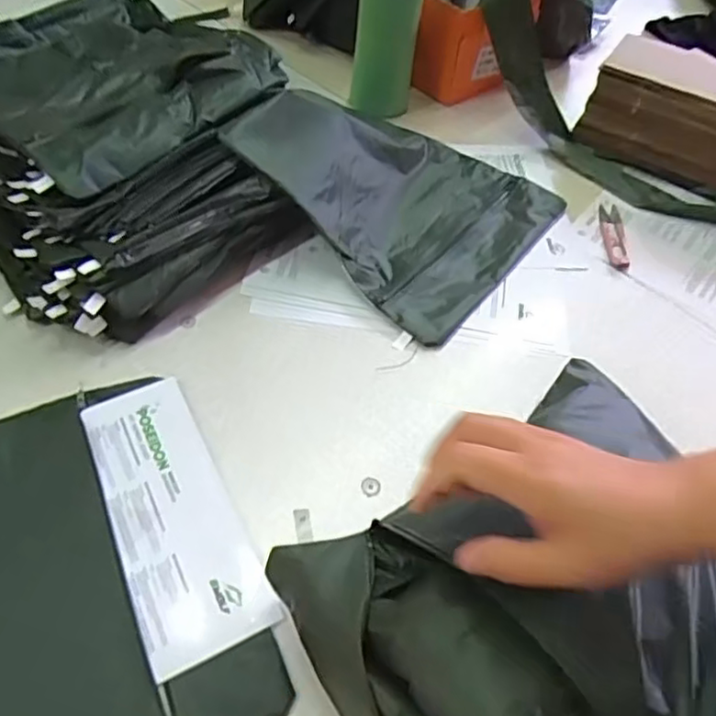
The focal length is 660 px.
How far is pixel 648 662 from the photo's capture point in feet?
1.154

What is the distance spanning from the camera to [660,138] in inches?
30.11

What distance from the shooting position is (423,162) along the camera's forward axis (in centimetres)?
73.9

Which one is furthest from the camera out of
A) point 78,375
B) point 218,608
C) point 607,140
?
point 607,140

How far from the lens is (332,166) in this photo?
0.637 m

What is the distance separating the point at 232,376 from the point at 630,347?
360 mm

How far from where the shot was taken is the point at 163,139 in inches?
24.46

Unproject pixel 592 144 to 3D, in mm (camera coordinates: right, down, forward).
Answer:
(284, -258, 804)

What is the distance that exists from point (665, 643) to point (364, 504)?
0.209 meters

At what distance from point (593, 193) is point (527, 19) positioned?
0.719 feet

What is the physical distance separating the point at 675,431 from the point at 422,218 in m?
0.312

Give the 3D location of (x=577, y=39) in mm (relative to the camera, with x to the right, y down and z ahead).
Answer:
(308, -446, 932)

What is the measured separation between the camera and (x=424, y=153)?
0.749 meters

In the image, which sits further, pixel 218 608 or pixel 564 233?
pixel 564 233

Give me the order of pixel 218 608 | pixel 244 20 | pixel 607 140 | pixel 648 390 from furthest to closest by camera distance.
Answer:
pixel 244 20 → pixel 607 140 → pixel 648 390 → pixel 218 608

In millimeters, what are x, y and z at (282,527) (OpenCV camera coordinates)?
(-53, 118, 463)

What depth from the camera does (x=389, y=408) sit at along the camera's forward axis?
0.540 m

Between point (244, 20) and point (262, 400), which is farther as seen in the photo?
point (244, 20)

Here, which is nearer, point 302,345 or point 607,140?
point 302,345

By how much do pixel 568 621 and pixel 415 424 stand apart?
0.208 metres

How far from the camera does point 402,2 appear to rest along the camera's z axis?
71.2 centimetres

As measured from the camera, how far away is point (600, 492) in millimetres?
311

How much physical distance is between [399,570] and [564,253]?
1.345 ft
